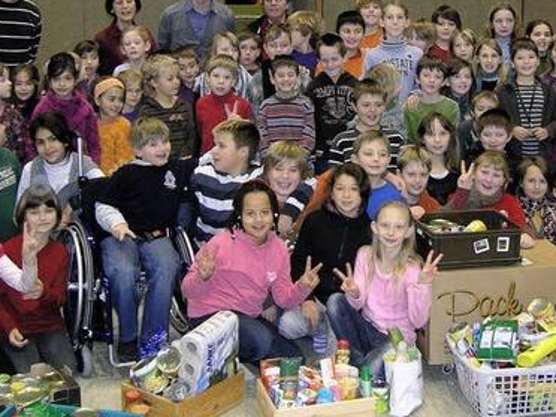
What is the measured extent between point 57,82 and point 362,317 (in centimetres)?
207

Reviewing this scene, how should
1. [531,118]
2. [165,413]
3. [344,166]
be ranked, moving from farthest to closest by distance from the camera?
1. [531,118]
2. [344,166]
3. [165,413]

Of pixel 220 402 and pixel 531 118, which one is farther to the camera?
pixel 531 118

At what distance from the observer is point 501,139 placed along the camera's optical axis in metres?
5.43

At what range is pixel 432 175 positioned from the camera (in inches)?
209

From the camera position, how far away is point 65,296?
443cm

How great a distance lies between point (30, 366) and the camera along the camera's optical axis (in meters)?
4.25

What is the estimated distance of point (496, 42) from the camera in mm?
6652

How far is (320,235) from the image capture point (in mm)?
4552

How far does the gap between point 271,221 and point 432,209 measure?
1067 mm

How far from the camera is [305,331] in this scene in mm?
4536

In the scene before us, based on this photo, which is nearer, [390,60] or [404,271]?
[404,271]

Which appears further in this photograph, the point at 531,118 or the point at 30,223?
the point at 531,118

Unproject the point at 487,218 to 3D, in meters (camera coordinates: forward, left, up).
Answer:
(4.72, -0.98, -0.05)

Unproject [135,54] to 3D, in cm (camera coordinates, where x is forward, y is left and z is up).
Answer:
(605, 85, 92)

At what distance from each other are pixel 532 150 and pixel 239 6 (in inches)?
177

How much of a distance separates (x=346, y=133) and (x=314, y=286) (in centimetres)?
132

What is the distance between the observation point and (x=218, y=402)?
4059mm

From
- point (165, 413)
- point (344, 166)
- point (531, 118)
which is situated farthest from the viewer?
point (531, 118)

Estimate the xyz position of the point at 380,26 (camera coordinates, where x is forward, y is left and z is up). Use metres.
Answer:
(6.80, -0.69, 1.23)

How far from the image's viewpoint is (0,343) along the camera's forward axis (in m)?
4.41

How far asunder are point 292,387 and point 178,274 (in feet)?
3.20

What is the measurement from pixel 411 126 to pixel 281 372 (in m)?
2.30
